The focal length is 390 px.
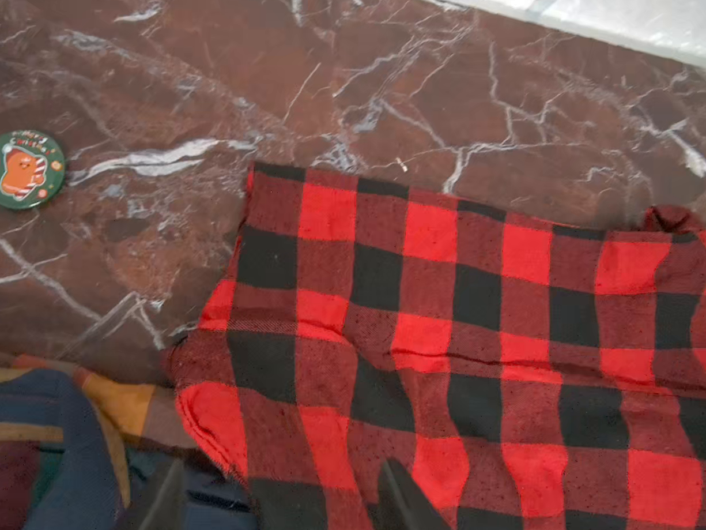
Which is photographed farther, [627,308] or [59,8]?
[627,308]

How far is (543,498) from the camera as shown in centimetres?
27.5

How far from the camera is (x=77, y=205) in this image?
8.64 inches

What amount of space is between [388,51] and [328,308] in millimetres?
210

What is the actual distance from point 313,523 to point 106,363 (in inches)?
5.56

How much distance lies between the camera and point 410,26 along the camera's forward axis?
1.114ft

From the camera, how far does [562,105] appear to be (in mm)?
371

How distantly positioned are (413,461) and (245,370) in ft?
0.363

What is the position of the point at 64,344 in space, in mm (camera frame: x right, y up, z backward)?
(-169, -44, -201)

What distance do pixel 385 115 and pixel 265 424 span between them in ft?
0.751

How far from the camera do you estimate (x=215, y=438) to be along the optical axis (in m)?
0.179

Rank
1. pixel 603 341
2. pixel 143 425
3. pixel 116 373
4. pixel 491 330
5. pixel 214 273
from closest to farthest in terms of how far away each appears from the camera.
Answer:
pixel 143 425, pixel 116 373, pixel 214 273, pixel 491 330, pixel 603 341

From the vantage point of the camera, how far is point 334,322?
0.814 feet

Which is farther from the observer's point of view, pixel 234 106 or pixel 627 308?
pixel 627 308

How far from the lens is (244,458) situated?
183 mm

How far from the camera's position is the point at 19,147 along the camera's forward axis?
207 mm

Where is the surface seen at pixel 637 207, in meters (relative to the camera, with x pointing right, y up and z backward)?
(0.229, 0.044, -0.370)

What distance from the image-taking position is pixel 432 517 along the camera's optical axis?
0.077 metres

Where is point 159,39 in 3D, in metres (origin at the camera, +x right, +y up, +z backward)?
(-0.143, 0.155, -0.263)

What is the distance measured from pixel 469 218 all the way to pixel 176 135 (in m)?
0.221

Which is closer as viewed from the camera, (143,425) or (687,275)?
(143,425)

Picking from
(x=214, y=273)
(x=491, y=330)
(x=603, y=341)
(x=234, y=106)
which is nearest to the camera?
(x=214, y=273)

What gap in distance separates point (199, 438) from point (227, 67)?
238mm
